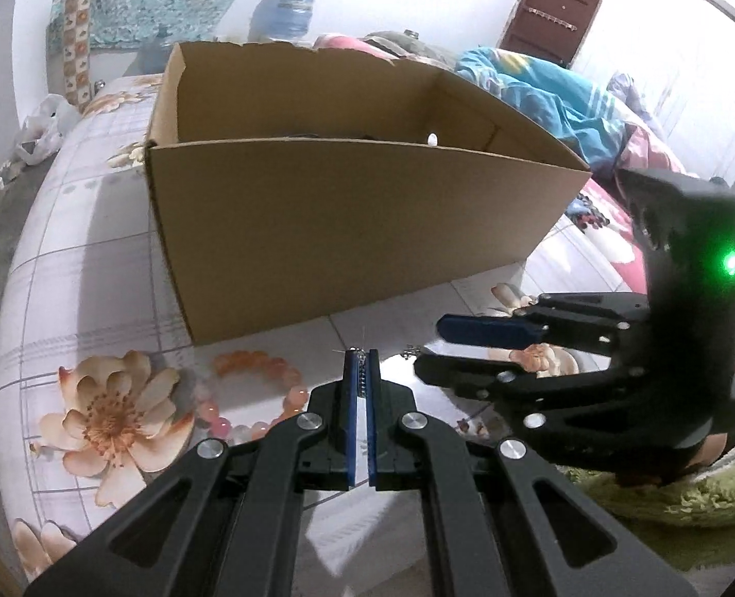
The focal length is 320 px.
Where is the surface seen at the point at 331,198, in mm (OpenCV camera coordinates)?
(-13, -36, 110)

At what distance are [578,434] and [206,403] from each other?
0.528ft

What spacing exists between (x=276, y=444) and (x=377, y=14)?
253.1 centimetres

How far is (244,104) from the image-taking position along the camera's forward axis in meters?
0.24

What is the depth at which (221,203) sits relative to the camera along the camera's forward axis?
0.09 meters

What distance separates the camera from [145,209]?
0.19m

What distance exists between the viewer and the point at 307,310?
0.17 metres

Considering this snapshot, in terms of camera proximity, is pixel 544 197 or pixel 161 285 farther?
pixel 544 197

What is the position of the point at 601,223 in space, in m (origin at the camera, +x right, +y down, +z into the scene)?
(0.343, -0.103, 0.358)

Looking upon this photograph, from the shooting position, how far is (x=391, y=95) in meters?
0.30

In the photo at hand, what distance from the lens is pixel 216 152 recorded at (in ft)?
0.24

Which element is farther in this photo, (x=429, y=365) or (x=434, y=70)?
(x=434, y=70)

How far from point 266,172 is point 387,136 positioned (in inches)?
12.36

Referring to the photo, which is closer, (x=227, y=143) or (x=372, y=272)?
(x=227, y=143)

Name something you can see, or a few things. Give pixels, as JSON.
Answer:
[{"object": "bead bracelet", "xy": [261, 393]}, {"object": "thin chain", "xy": [361, 375]}]

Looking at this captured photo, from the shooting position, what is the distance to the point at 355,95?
0.940 feet

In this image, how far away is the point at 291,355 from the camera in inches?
6.50

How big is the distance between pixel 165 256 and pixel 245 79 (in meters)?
0.22
